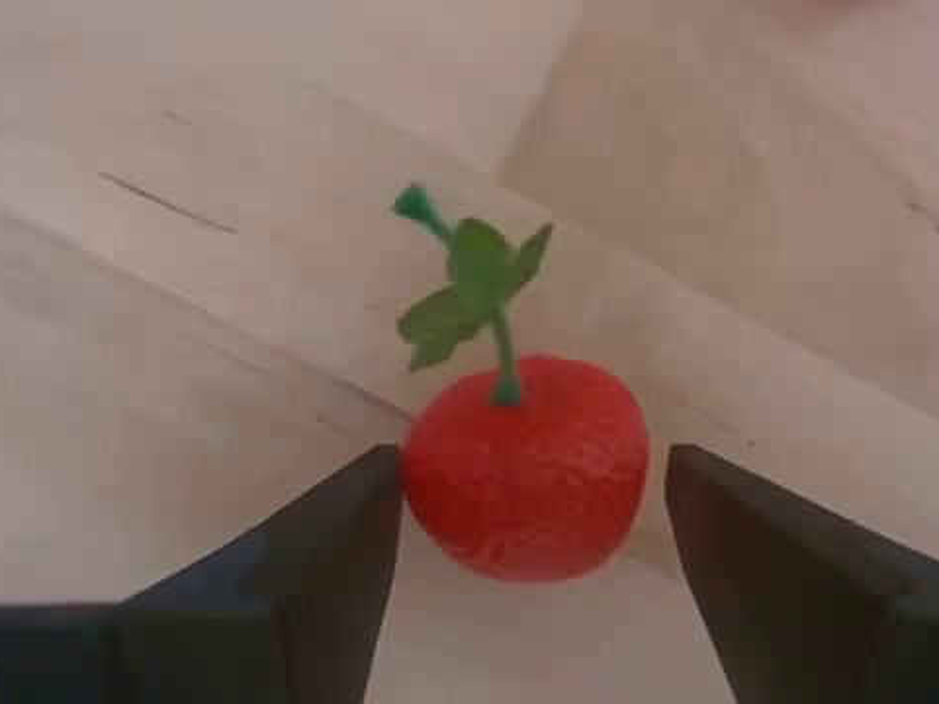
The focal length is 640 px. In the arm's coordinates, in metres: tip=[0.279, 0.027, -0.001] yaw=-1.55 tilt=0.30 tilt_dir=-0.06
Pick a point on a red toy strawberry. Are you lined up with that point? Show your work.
Red toy strawberry: pixel (525, 450)
Going straight down, the gripper lands at: (545, 463)
Offset right in the picture ≈ -0.005 m
Offset up in the picture ≈ 0.006 m
Picture right, in the arm's axes = (cos(yaw), sin(yaw)) = (cos(-1.55), sin(-1.55)) = (0.021, -1.000)
Picture up, in the arm's axes = (-sin(yaw), cos(yaw)) = (1.000, 0.021)
Move = offset right · picture right + offset up · picture up = -0.005 · (0.021, -1.000) + 0.006 · (1.000, 0.021) = (0.006, 0.005) m
New position = tip + move = (0.279, 0.027) + (0.006, 0.005) = (0.285, 0.032) m
Distance to move = √(0.006² + 0.005²) = 0.008 m
Lined up (within 0.02 m)? 0.008 < 0.02, so yes
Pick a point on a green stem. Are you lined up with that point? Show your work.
Green stem: pixel (509, 394)
Going straight down, the gripper lands at: (545, 463)
Offset right in the picture ≈ -0.007 m
Offset up in the picture ≈ 0.013 m
Picture right, in the arm's axes = (cos(yaw), sin(yaw)) = (cos(-1.55), sin(-1.55)) = (0.021, -1.000)
Picture up, in the arm's axes = (-sin(yaw), cos(yaw)) = (1.000, 0.021)
Move = offset right · picture right + offset up · picture up = -0.007 · (0.021, -1.000) + 0.013 · (1.000, 0.021) = (0.013, 0.007) m
New position = tip + move = (0.279, 0.027) + (0.013, 0.007) = (0.292, 0.034) m
Distance to move = √(0.013² + 0.007²) = 0.015 m
Lined up (within 0.02 m)? 0.015 < 0.02, so yes
